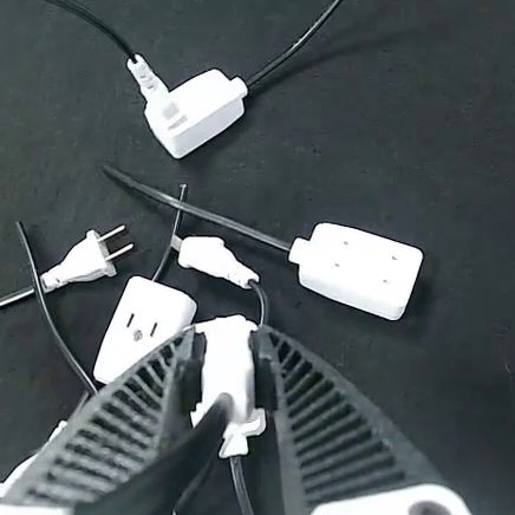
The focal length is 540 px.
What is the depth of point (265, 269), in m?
0.257
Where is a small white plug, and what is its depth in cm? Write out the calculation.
Location: (87, 261)
Endpoints: (81, 240), (91, 280)
Apparent size = √((91 - 81)² + (280 - 240)²) = 41 px
Actual size ≈ 2.1 cm
Distance = focal length · actual size / apparent size = 540 · 2.1 / 41 = 27.7 cm
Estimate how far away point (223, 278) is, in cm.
25.9
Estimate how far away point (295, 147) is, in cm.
28.6
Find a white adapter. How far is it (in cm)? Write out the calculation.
Location: (363, 269)
Endpoints: (291, 246), (412, 287)
Apparent size = √((412 - 291)² + (287 - 246)²) = 128 px
Actual size ≈ 5.6 cm
Distance = focal length · actual size / apparent size = 540 · 5.6 / 128 = 23.6 cm
